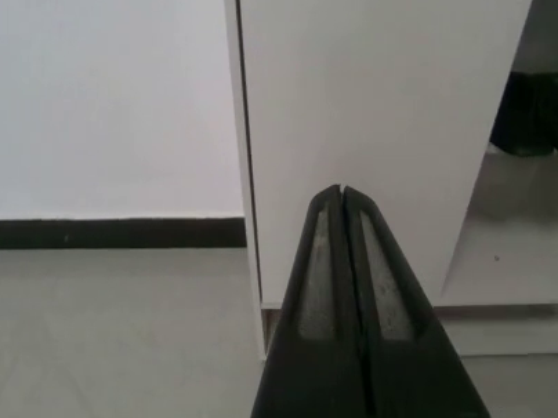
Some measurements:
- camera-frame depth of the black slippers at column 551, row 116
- 51 cm.
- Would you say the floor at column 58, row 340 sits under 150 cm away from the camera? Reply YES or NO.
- YES.
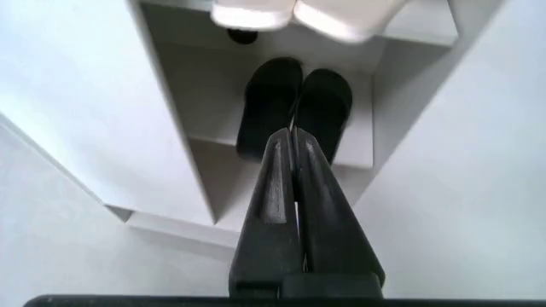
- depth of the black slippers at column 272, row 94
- 43 cm.
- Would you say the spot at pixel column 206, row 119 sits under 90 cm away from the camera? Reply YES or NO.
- YES.
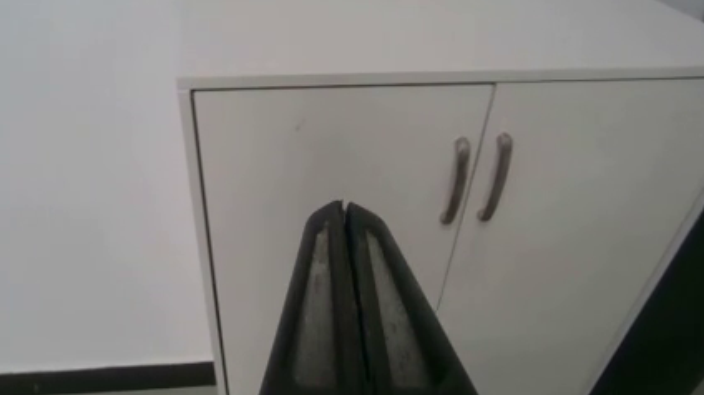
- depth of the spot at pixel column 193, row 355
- 91 cm.
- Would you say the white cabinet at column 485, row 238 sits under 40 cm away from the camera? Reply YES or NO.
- NO.
